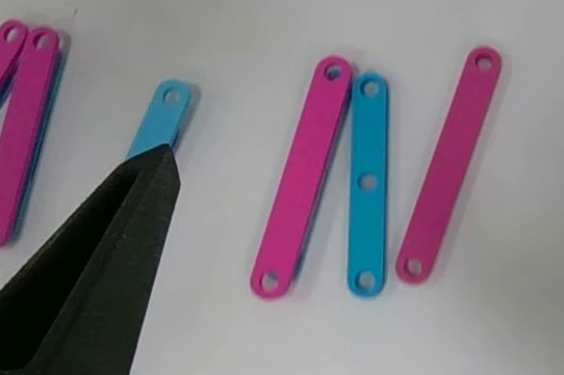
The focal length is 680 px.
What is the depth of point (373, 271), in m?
0.329
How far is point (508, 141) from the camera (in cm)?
34.2
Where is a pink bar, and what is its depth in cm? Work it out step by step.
Pixel: (330, 87)
Edge pixels: (266, 298), (339, 57)
Apparent size = sqrt((339 - 266)^2 + (298 - 57)^2) = 252 px
True size ≈ 12.9 cm
Depth = focal length * true size / apparent size = 680 * 12.9 / 252 = 34.8 cm
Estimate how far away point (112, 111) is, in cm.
37.9
